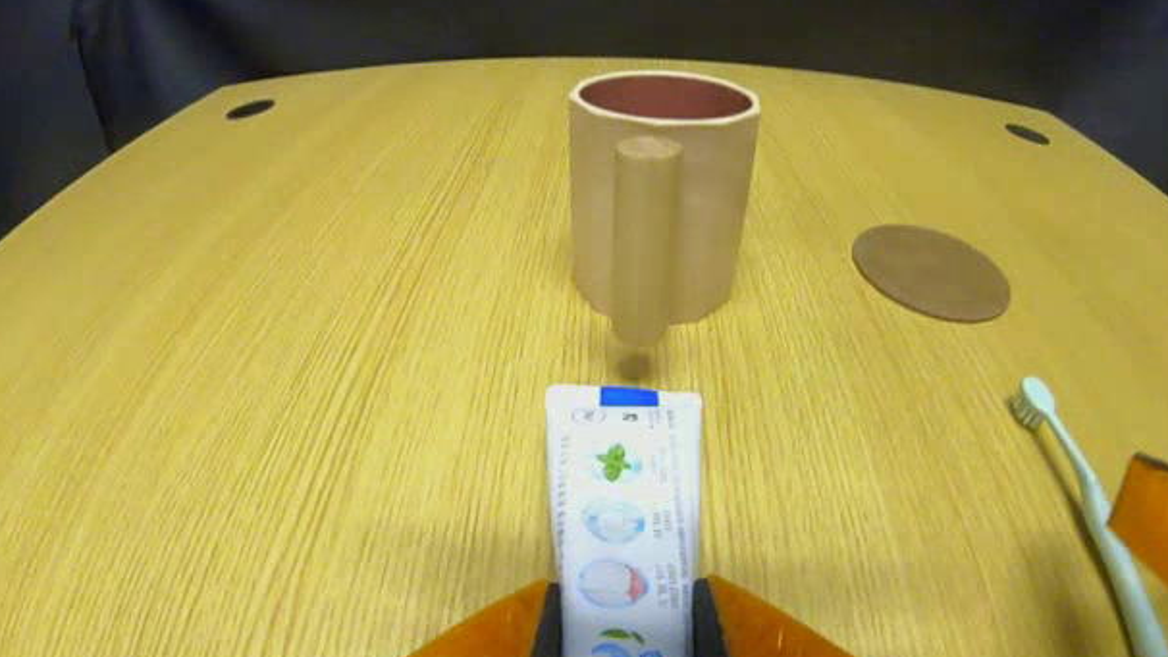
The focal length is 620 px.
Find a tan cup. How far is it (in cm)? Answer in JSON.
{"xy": [663, 201], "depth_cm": 17.9}
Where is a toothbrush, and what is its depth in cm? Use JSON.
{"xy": [1116, 559], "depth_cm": 15.1}
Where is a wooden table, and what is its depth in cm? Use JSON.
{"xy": [214, 351], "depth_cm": 22.6}
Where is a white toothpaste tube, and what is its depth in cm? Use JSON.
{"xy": [621, 544], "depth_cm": 13.8}
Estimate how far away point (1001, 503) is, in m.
0.183
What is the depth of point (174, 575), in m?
0.146
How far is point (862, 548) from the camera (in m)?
0.172
